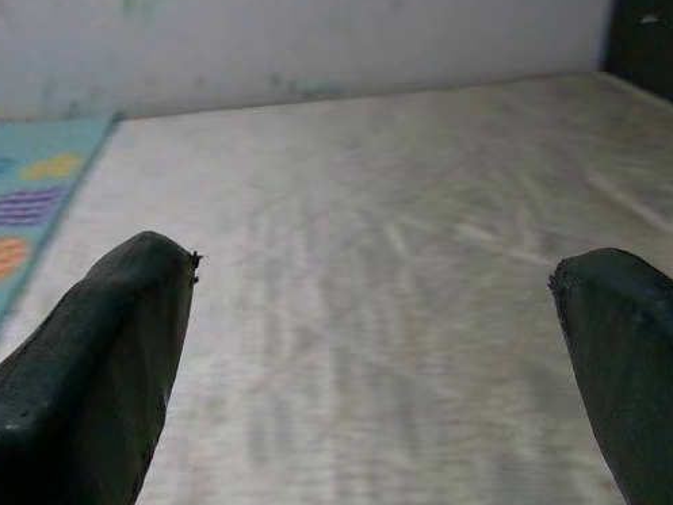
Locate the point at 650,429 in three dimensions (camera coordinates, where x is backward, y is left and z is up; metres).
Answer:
(-0.078, -0.044, -0.025)

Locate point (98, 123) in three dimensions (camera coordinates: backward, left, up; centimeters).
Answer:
(-129.3, 56.3, 30.4)

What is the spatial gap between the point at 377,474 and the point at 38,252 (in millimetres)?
643

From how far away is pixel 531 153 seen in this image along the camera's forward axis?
1.056 meters

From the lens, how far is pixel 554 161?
102.5cm

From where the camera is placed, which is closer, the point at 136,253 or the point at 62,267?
the point at 136,253

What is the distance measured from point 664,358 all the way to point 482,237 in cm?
77.8

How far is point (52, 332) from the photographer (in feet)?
0.218

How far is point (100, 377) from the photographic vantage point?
65mm

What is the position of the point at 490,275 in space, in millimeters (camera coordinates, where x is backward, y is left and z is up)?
(-751, -208, -31)

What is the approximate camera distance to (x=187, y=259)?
0.320ft

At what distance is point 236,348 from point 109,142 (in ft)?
2.491

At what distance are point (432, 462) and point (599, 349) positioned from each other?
18.41 inches

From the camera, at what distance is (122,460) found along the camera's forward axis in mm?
74

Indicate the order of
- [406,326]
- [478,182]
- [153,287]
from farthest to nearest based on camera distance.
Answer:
[478,182] → [406,326] → [153,287]

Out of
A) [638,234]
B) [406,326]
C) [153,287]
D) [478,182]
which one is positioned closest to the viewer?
[153,287]

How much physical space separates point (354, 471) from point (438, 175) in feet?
2.024

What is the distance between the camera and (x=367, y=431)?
552 millimetres

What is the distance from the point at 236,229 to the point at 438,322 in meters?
0.369

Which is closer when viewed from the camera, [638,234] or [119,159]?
[638,234]

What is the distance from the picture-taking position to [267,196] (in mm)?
966

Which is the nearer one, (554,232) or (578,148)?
(554,232)

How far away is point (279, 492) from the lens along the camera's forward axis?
503 mm
